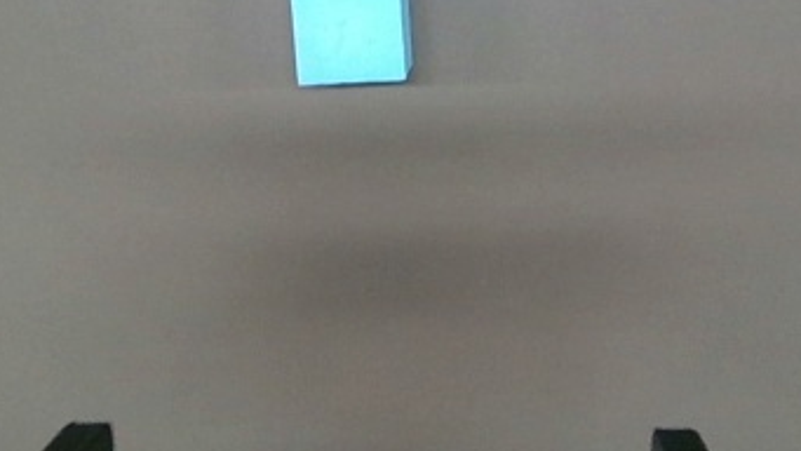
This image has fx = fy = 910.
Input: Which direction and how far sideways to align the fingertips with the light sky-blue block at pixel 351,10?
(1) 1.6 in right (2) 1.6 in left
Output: (2)
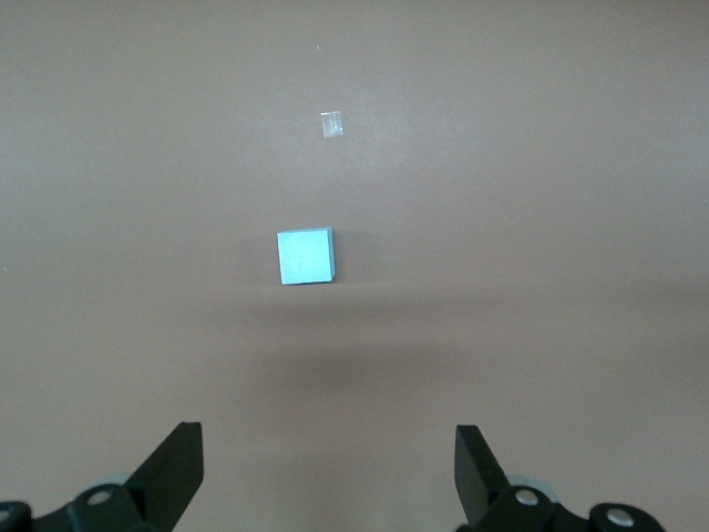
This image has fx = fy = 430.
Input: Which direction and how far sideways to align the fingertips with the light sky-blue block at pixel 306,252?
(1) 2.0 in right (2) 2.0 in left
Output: (2)
